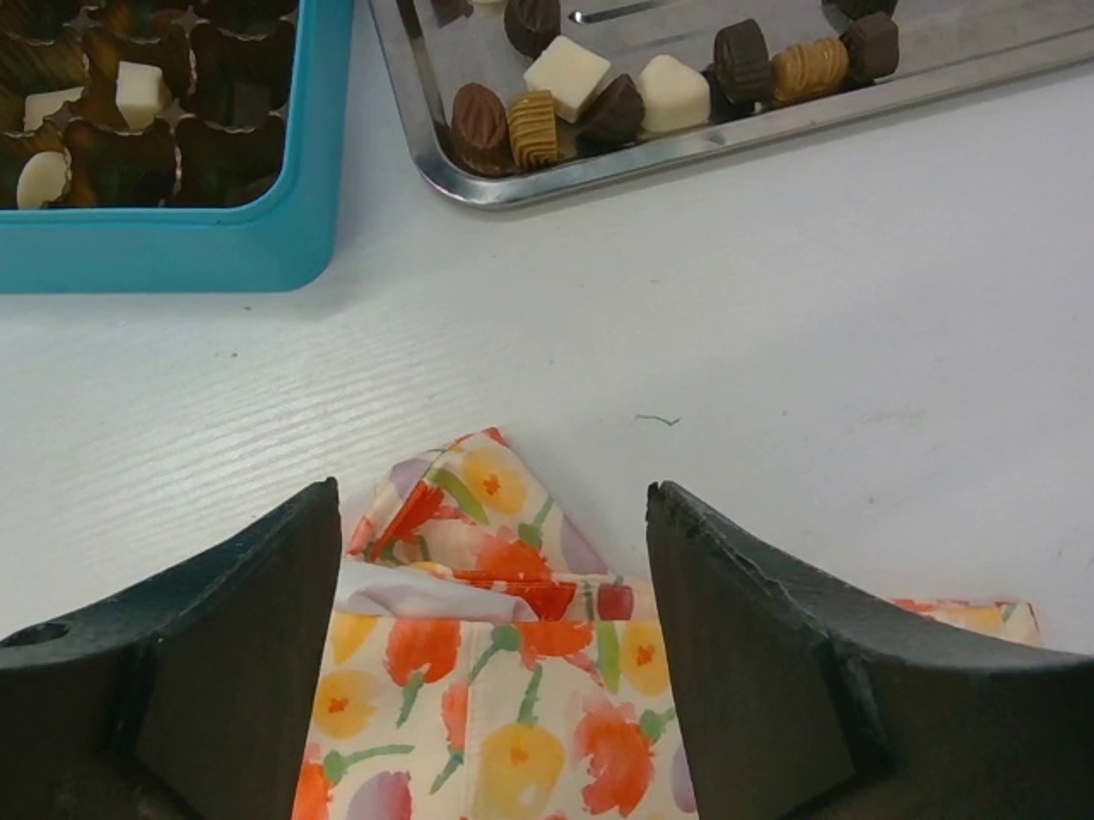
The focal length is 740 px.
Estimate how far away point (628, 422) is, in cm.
28.7
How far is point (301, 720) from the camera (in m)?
0.12
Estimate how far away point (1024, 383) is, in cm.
28.6
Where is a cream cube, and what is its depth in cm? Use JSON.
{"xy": [564, 72], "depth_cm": 30.7}
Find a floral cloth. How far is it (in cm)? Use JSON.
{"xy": [489, 721], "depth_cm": 23.8}
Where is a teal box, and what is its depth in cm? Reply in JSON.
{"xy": [248, 248], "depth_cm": 26.9}
